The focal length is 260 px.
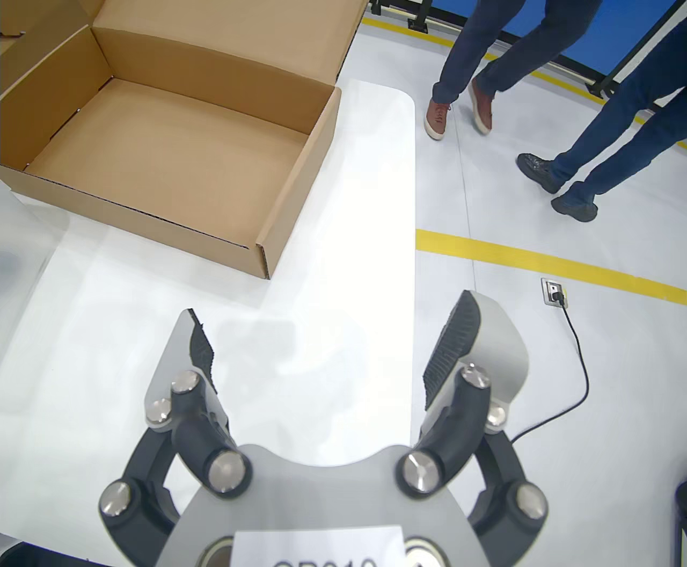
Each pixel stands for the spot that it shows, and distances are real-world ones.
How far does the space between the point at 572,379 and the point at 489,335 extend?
3.954ft

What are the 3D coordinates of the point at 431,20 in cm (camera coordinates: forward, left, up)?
(157.9, -65.6, 176.3)

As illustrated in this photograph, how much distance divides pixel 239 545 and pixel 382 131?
0.396 meters

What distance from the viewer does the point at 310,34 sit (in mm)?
262

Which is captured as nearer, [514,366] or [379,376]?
[514,366]

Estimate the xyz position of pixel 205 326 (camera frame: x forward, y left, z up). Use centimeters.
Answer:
(23.3, 11.6, -4.0)

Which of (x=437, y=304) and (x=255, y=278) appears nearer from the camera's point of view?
(x=255, y=278)

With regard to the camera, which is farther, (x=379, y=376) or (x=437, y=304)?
(x=437, y=304)

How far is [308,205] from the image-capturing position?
0.941 ft

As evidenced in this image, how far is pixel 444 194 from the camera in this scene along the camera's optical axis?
1.092 m

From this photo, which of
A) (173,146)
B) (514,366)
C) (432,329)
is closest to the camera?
(514,366)

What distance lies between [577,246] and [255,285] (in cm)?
147.3

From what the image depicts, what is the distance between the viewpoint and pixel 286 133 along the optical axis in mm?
317

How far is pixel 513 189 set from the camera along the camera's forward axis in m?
1.164

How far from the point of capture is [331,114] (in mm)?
258

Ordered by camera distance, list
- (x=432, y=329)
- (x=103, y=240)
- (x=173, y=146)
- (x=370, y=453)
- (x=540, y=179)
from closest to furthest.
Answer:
(x=370, y=453) → (x=103, y=240) → (x=173, y=146) → (x=432, y=329) → (x=540, y=179)

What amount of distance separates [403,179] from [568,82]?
7.879 feet

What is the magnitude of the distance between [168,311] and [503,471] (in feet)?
0.848

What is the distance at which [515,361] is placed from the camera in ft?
0.246

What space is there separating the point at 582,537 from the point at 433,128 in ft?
5.423

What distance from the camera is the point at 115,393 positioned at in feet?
0.675

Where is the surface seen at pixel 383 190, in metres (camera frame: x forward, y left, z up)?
(0.307, -0.059, 0.109)

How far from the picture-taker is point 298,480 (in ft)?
0.184
